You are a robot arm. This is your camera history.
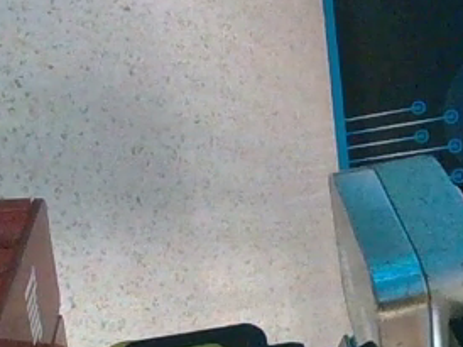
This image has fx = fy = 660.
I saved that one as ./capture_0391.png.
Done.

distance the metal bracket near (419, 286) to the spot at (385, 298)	0.6 cm
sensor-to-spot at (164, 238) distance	44.9 cm
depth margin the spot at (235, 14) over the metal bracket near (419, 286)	48.7 cm
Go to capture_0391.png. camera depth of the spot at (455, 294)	10.6 cm
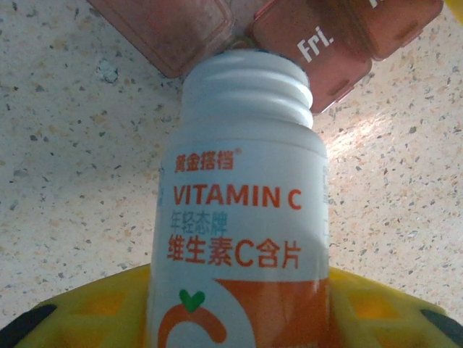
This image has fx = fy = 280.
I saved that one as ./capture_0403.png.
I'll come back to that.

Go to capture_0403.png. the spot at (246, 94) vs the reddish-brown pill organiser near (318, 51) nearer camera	the spot at (246, 94)
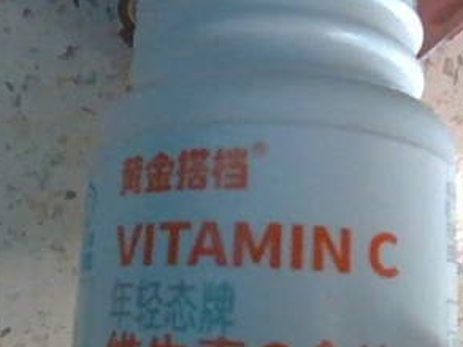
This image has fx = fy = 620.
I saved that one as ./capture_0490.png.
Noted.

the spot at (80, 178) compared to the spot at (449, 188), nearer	the spot at (449, 188)
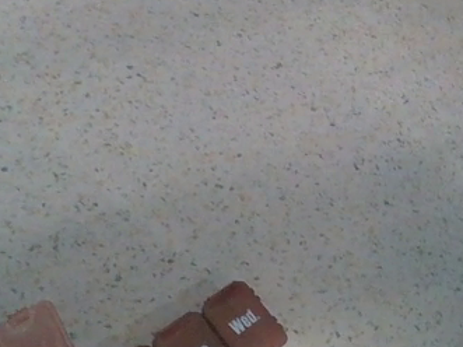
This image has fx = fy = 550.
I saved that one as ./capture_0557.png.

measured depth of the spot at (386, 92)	41.5 cm
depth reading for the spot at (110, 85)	35.5 cm
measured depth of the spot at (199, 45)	39.6 cm
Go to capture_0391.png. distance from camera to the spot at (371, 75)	84.3 cm
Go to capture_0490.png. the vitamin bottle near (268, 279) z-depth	5.2 cm
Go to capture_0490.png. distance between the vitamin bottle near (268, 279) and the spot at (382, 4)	3.3 cm
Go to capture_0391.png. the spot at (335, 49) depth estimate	86.3 cm
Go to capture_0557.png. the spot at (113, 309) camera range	27.4 cm
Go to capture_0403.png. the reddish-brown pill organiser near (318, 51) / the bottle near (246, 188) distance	6.3 cm
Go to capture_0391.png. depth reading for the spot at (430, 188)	12.5 cm
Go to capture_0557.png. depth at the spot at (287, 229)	32.5 cm
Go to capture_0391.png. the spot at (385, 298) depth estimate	10.7 cm
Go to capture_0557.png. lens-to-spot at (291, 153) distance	35.9 cm
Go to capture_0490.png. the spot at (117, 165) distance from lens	6.1 cm
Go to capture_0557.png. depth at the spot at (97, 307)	27.3 cm
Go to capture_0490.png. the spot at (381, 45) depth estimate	6.5 cm
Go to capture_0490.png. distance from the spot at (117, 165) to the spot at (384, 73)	2.9 cm
